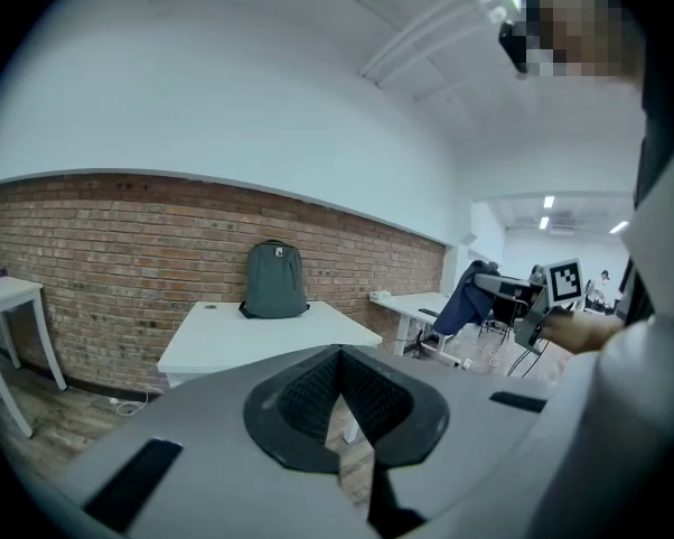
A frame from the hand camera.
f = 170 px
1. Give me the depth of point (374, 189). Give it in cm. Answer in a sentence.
Along the camera's viewing axis, point (374, 189) is 114.9 centimetres out.
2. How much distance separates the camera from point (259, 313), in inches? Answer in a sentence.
Point (259, 313) appears at a camera distance of 27.9 inches.
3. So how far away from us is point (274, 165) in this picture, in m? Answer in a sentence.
Looking through the camera, point (274, 165) is about 0.779 metres away.
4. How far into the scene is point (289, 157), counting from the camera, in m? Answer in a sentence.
The range from the camera to point (289, 157) is 0.807 metres.
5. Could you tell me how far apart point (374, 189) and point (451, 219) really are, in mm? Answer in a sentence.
The straight-line distance between point (374, 189) and point (451, 219) is 1407 millimetres.
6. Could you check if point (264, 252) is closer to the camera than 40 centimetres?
No.
